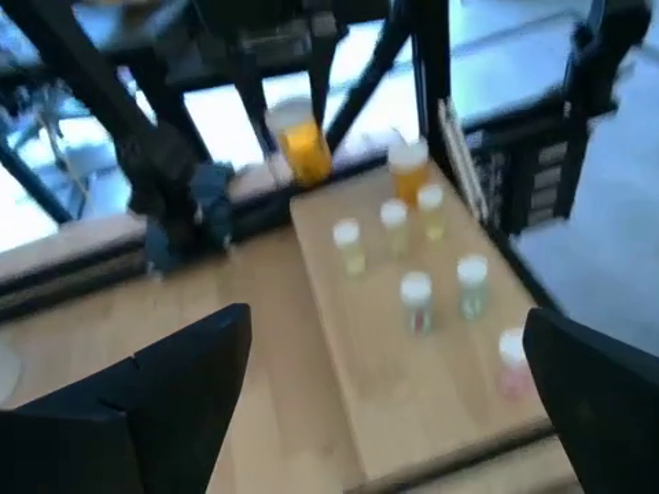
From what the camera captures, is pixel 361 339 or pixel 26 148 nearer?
pixel 361 339

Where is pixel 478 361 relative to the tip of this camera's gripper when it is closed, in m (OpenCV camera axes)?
(0.117, 0.081, 0.276)

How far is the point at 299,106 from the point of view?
381 millimetres

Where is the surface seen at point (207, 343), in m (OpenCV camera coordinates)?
(-0.023, 0.018, 0.083)

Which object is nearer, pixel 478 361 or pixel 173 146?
pixel 478 361

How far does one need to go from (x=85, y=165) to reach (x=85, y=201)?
390mm

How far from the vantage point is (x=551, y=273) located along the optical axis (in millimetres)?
1423

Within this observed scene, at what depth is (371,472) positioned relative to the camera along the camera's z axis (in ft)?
1.132

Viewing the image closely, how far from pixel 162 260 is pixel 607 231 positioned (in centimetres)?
147.6

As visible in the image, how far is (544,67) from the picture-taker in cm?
227.5

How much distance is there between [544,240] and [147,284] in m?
1.344

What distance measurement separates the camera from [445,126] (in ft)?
1.782

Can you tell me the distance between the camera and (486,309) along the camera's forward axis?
0.417 meters

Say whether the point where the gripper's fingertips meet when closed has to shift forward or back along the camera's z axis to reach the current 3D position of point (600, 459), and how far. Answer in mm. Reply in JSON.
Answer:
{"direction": "back", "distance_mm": 32}

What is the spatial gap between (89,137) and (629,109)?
3.024 m

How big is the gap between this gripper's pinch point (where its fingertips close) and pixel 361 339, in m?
0.327

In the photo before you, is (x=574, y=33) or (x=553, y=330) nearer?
(x=553, y=330)

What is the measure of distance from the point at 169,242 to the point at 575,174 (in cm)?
61.4

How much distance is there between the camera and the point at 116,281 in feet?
2.070

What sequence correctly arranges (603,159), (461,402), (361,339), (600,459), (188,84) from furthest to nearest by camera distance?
1. (603,159)
2. (188,84)
3. (361,339)
4. (461,402)
5. (600,459)

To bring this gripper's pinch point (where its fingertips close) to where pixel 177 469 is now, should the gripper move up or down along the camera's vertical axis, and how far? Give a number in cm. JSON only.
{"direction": "down", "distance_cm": 1.7}

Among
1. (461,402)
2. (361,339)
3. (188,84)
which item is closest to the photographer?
(461,402)

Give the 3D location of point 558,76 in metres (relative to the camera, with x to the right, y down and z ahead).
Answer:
(1.154, -0.863, 2.187)

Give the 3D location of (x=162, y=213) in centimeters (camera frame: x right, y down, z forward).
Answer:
(-20.6, -4.1, 55.8)

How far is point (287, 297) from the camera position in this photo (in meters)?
0.545

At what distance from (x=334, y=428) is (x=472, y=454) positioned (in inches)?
5.33

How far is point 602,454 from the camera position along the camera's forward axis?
0.076m
